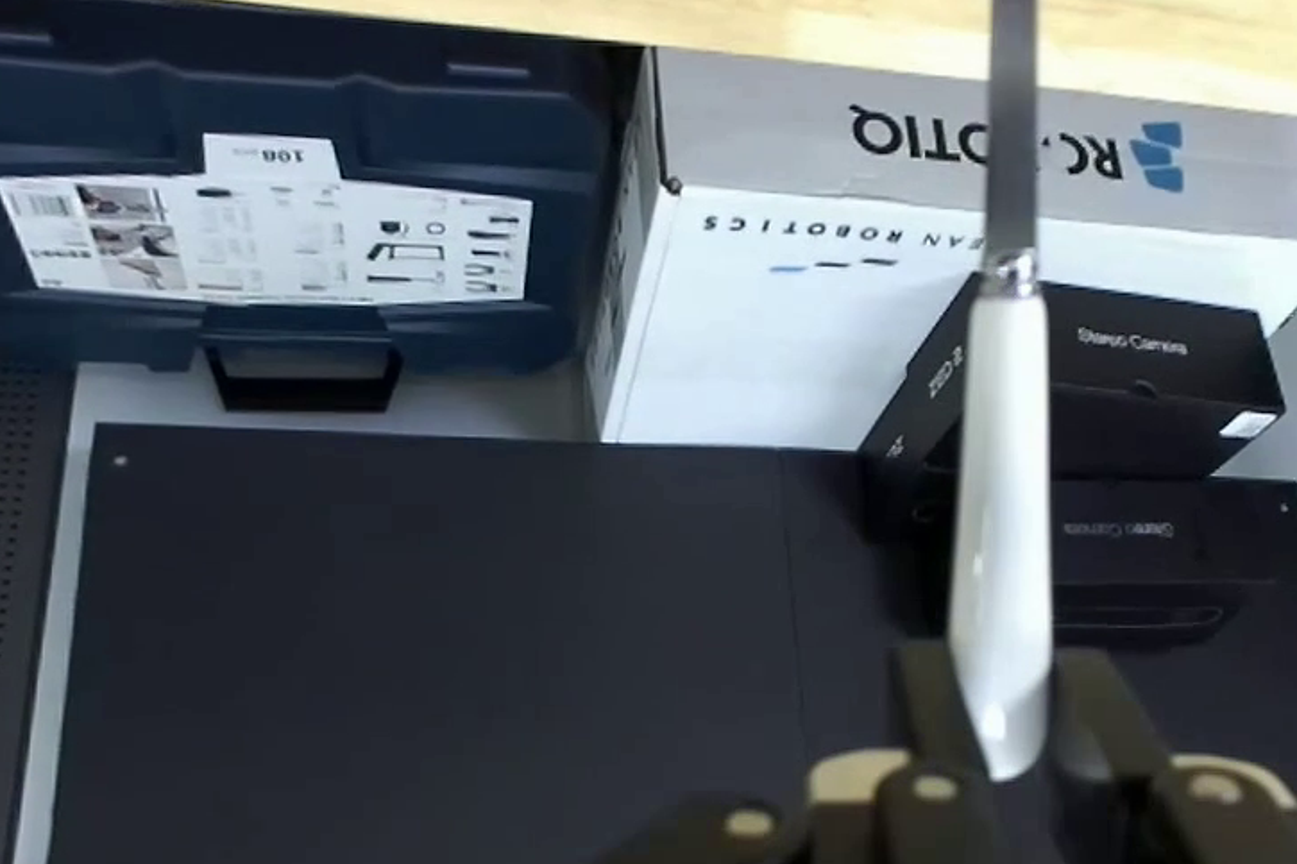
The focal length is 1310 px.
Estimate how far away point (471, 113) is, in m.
0.718
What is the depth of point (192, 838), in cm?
75.0
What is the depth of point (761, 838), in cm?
11.8
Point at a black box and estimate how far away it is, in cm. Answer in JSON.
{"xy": [1165, 385], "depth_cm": 77.9}
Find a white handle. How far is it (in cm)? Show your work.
Location: (999, 605)
Opposite edges: (995, 295), (1002, 778)
Apparent span = √((1002 − 995)² + (778 − 295)²) = 483 px
Physical span ≈ 5.9 cm
Distance from the camera = focal length × physical span / apparent span = 1310 × 5.9 / 483 = 16.0 cm
